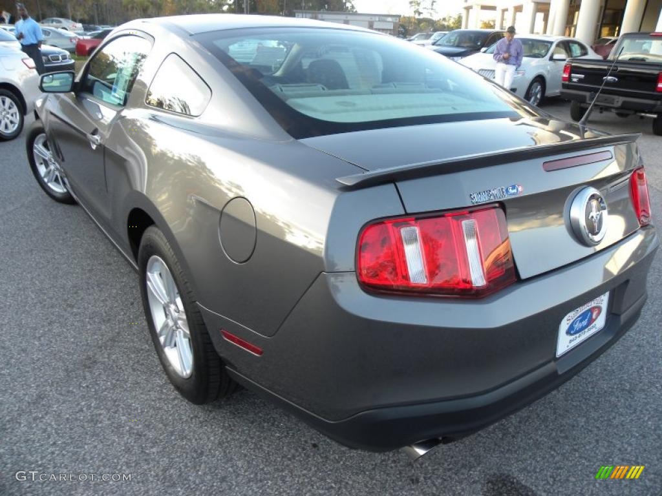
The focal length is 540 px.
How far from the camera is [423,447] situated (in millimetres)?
1685

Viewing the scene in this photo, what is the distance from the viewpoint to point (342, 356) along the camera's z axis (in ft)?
5.00

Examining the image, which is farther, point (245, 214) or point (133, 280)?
point (133, 280)

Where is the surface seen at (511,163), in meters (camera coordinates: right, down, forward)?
(0.56, -0.26, 1.66)

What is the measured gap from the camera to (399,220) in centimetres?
150

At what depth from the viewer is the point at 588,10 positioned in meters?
24.7

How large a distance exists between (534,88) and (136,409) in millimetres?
11180

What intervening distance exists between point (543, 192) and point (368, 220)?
2.02 ft

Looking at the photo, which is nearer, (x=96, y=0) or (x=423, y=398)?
(x=423, y=398)

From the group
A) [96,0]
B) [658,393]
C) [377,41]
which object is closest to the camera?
[658,393]

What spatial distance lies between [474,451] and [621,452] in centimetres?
58

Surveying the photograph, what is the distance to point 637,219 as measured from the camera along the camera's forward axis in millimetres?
2180

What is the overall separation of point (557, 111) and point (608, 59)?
2.63 m

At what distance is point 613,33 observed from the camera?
32.8 m

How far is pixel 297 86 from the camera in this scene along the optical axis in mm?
2289

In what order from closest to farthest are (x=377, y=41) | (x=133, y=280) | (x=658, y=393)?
(x=658, y=393) → (x=377, y=41) → (x=133, y=280)

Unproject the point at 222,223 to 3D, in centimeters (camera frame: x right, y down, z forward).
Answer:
(-37, -8, 182)

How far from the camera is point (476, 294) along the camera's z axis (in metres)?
1.56

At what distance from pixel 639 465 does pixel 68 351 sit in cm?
265

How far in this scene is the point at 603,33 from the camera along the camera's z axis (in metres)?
32.8

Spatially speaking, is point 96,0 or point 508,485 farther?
point 96,0

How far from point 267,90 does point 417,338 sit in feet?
3.92

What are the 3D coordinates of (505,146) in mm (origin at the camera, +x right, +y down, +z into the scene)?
(604, -352, 1859)
